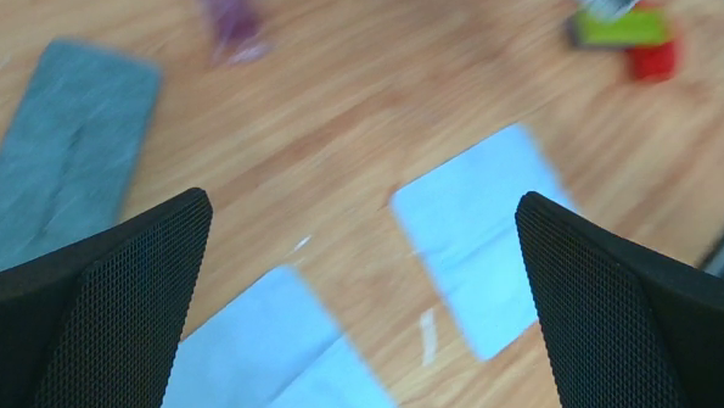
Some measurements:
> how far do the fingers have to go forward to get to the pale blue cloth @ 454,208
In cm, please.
Estimated 13.1 centimetres.
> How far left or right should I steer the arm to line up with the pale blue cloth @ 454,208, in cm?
Just about 6.8 centimetres right.
